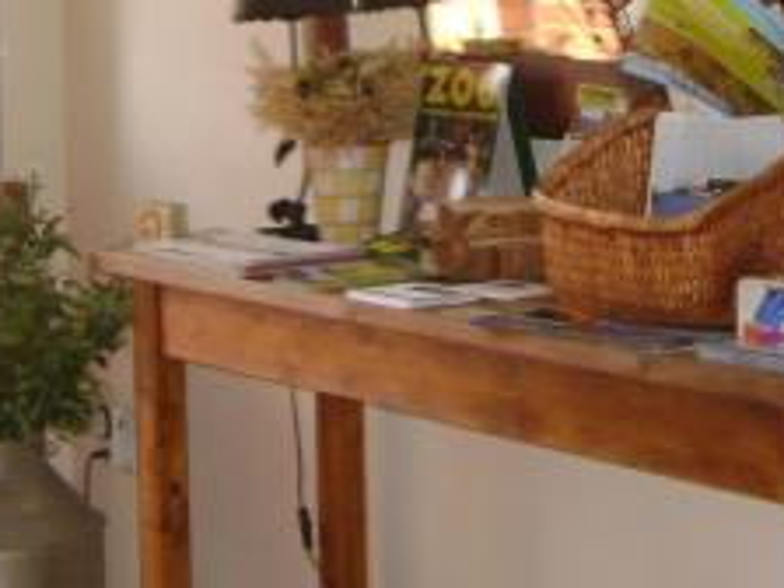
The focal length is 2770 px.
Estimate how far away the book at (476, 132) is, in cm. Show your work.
Endpoints: (509, 64), (399, 229)
Actual span ≈ 26.1 cm
Apparent span = √((509 − 399)² + (229 − 64)²) = 198 px
Distance from the camera = focal length × actual span / apparent span = 2770 × 26.1 / 198 = 365.1 cm
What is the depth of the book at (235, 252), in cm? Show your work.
Endpoints: (136, 246), (361, 254)
Actual span ≈ 30.5 cm
Apparent span = √((361 − 136)² + (254 − 246)²) = 225 px
Distance from the camera = focal length × actual span / apparent span = 2770 × 30.5 / 225 = 375.5 cm
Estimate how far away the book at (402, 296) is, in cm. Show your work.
Endpoints: (343, 296), (474, 296)
Actual span ≈ 15.6 cm
Apparent span = 474 − 343 = 131 px
Distance from the camera = focal length × actual span / apparent span = 2770 × 15.6 / 131 = 329.9 cm
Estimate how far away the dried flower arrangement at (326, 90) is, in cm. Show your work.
Endpoints: (250, 100), (421, 92)
Actual span ≈ 23.2 cm
Apparent span = √((421 − 250)² + (100 − 92)²) = 171 px
Distance from the camera = focal length × actual span / apparent span = 2770 × 23.2 / 171 = 375.8 cm
